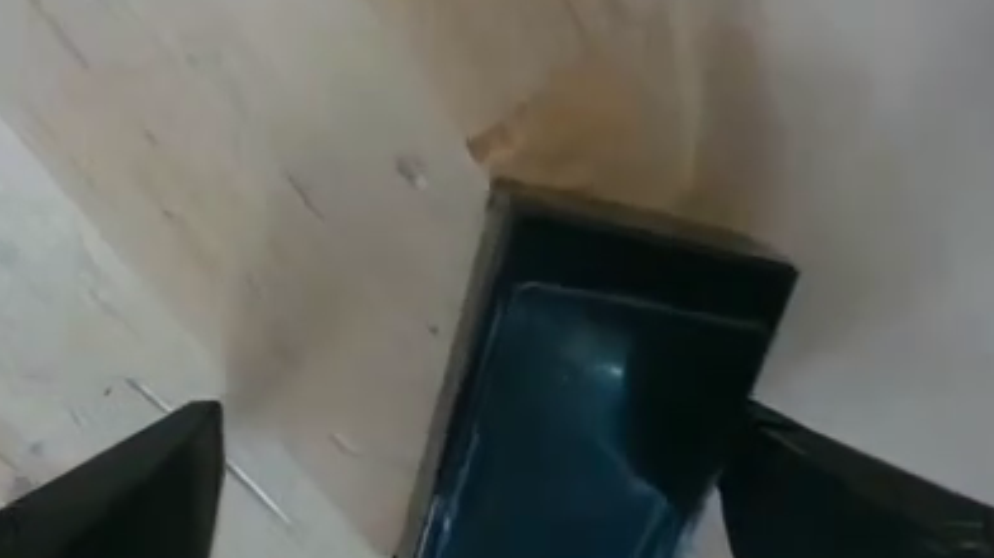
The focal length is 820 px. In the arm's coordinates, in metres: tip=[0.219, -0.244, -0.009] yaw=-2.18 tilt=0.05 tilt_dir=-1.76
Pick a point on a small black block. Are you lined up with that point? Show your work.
Small black block: pixel (594, 470)
Where the gripper would land: (471, 433)
Offset right in the picture ≈ 0.013 m
Offset up in the picture ≈ 0.001 m
Picture right, in the arm's axes = (cos(yaw), sin(yaw)) = (cos(-2.18), sin(-2.18)) = (-0.572, -0.820)
Picture up, in the arm's axes = (-sin(yaw), cos(yaw)) = (0.820, -0.572)
Move = offset right × picture right + offset up × picture up = 0.013 × (-0.572, -0.820) + 0.001 × (0.820, -0.572) = (-0.007, -0.011) m
New position = tip + move = (0.219, -0.244) + (-0.007, -0.011) = (0.212, -0.255) m
Length of the move = √((-0.007)² + (-0.011)²) = 0.013 m
Lined up (within 0.02 m)? 0.013 < 0.02, so yes
